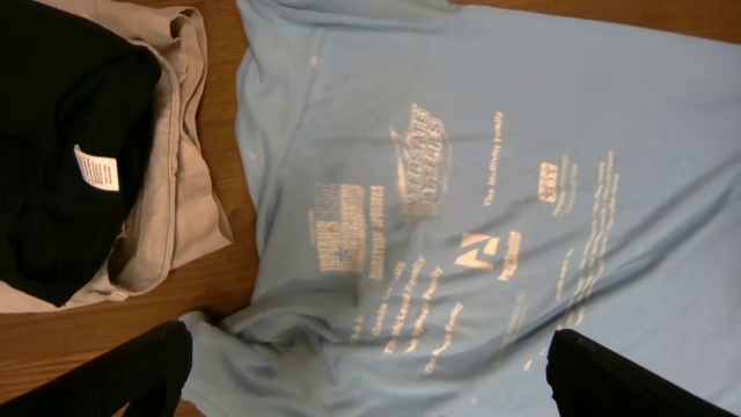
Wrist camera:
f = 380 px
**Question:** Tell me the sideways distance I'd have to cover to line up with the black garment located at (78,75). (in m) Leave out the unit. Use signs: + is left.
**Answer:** 0.217

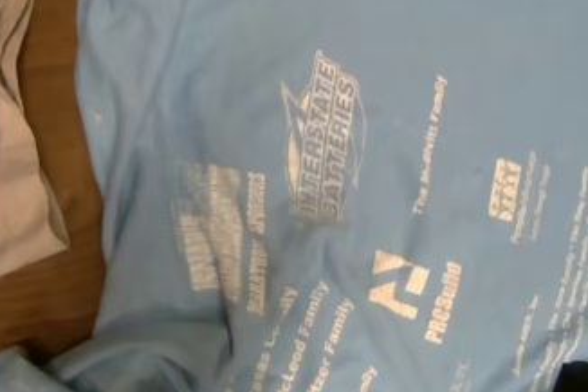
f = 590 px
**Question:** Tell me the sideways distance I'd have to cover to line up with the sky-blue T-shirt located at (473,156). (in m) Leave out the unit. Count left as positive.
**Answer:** -0.137

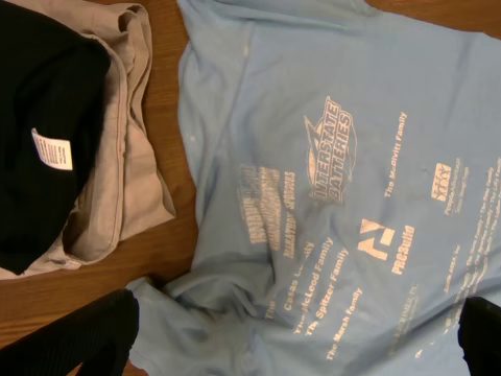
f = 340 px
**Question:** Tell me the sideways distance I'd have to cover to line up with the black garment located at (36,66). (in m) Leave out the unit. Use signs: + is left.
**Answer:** 0.216

